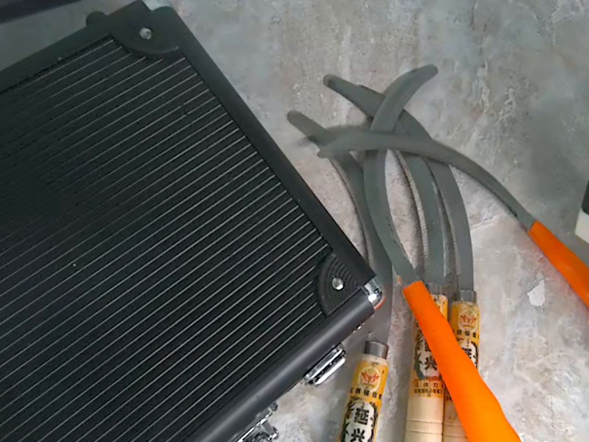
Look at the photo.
Input: Could you figure out which of the orange-handled sickle at pixel (585, 290) and the black case at pixel (13, 297) is farther away?
Output: the orange-handled sickle
Input: What's the distance to the surface at (516, 120) from the camera position?
Output: roughly 38.0 cm
Input: How far is it from the orange-handled sickle at pixel (585, 290) over to the surface at (516, 120)?
Output: roughly 13.9 cm
Input: Please tell me whether the surface at (576, 336) or the surface at (97, 426) is farther from the camera.
Output: the surface at (576, 336)
Input: Work out how far the black case at pixel (13, 297) is from the surface at (477, 164).
Output: roughly 29.5 cm
Input: At what distance from the camera does the surface at (477, 164) appear?
Output: roughly 36.4 cm
Input: Give me the depth of the surface at (136, 76).
Output: roughly 29.5 cm
